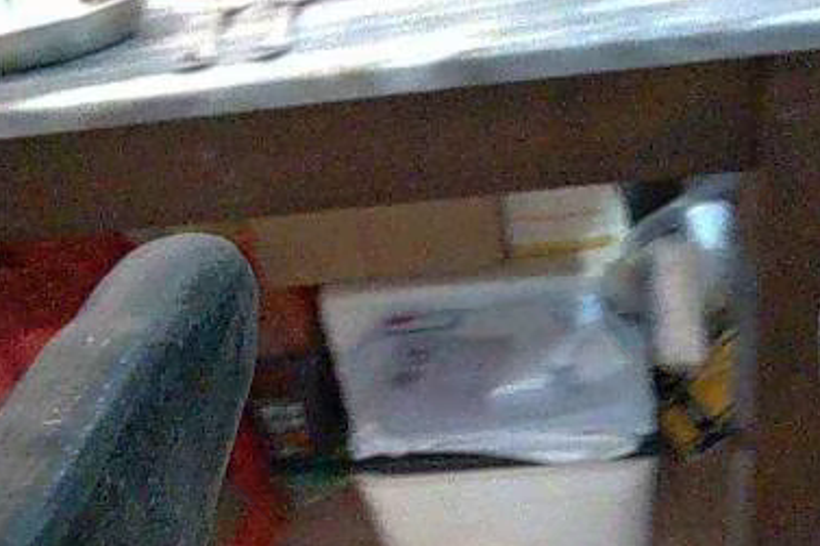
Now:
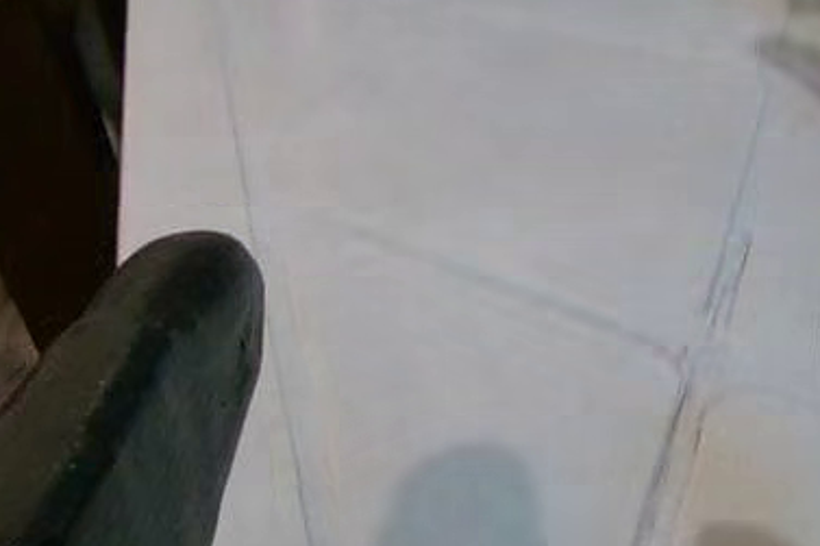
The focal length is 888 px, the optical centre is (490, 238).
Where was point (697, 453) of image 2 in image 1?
out of view
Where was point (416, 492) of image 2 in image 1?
out of view
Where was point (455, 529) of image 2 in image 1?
out of view
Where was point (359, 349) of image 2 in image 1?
out of view
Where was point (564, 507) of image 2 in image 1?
out of view
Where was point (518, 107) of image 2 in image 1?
out of view
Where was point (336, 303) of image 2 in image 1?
out of view
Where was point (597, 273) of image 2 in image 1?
out of view
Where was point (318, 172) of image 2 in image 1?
out of view
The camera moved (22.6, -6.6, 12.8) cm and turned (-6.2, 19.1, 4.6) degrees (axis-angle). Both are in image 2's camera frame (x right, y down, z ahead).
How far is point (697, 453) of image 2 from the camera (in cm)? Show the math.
In image 1: out of view, so can't triangulate
Estimated depth ≈ 13.8 cm
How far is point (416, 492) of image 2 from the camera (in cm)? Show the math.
In image 1: out of view, so can't triangulate
Estimated depth ≈ 13.4 cm
